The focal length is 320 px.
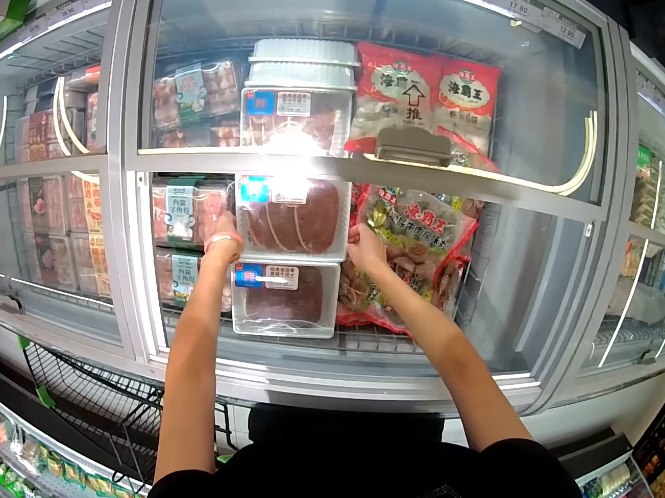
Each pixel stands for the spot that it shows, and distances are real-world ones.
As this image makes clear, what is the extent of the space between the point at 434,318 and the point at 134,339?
1.492 ft

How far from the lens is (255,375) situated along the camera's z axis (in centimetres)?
44.2

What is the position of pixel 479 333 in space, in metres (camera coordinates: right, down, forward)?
(0.345, 0.192, 0.655)

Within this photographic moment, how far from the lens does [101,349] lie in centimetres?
41.4

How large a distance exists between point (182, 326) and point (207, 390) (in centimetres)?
9.6

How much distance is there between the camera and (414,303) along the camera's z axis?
457 millimetres

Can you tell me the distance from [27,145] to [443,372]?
1088 millimetres

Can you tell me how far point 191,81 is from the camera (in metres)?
0.577

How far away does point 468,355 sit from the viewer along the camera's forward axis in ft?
1.190

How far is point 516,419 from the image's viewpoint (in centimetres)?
25.6

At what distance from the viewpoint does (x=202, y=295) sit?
0.411 m

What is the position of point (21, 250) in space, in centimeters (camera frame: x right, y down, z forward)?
(-94.9, 0.2, 60.8)

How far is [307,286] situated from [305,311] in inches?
2.30

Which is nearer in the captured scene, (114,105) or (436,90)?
(114,105)

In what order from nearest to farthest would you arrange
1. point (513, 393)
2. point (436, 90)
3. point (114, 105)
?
point (114, 105)
point (513, 393)
point (436, 90)

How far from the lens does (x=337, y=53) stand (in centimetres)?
52.9

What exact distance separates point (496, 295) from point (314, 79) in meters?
0.584

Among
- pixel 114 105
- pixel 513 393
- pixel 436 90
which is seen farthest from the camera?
pixel 436 90

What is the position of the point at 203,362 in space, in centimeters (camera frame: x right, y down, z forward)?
(-15.2, 13.8, 33.7)

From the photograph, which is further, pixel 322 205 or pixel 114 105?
pixel 322 205

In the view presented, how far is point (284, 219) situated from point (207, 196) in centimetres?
17.0

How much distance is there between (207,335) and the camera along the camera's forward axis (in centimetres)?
36.6
